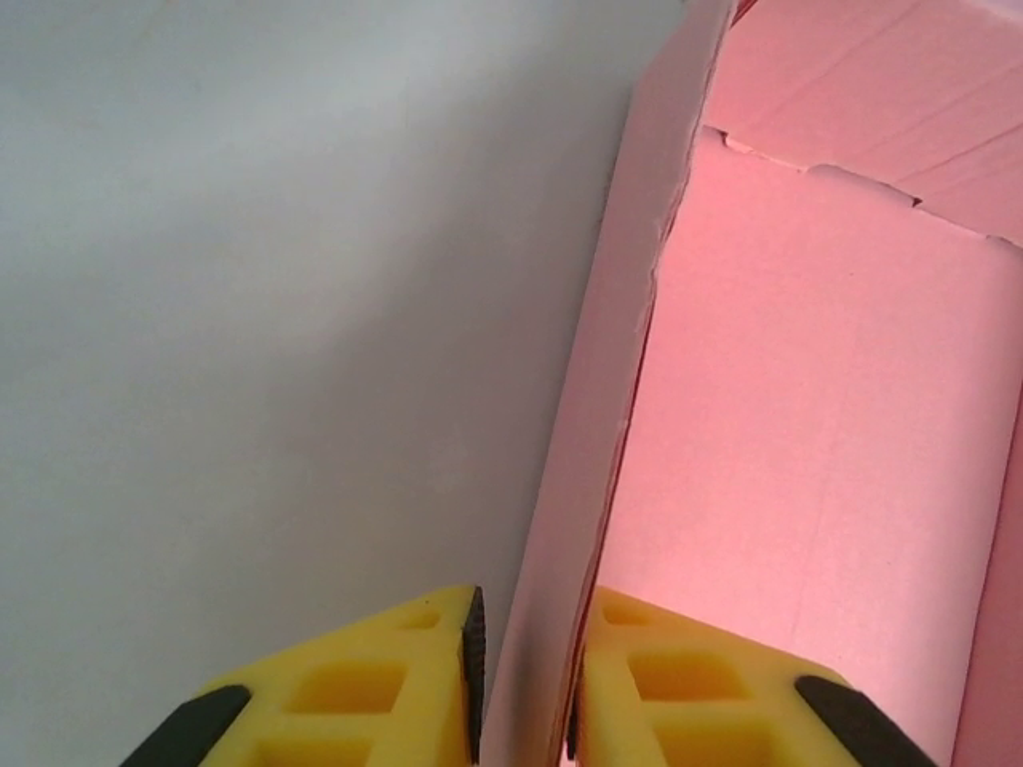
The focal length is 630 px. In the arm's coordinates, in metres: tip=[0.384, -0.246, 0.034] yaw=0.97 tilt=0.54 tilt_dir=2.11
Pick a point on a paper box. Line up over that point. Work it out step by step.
Paper box: pixel (801, 475)
Spot straight below the gripper: (522, 616)
Gap right in the picture ≈ 0.059 m
Gap up in the picture ≈ 0.018 m
Picture right, in the arm's axes = (cos(yaw), sin(yaw)) = (cos(0.97), sin(0.97)) = (0.565, 0.825)
Picture up, in the arm's axes = (-sin(yaw), cos(yaw)) = (-0.825, 0.565)
Move = gap right * picture right + gap up * picture up = 0.059 * (0.565, 0.825) + 0.018 * (-0.825, 0.565) = (0.018, 0.059) m
New position = tip + move = (0.384, -0.246) + (0.018, 0.059) = (0.402, -0.187) m
Length of the move = sqrt(0.018^2 + 0.059^2) = 0.062 m
Lined up to begin with (within 0.02 m)? 0.062 >= 0.02, so no
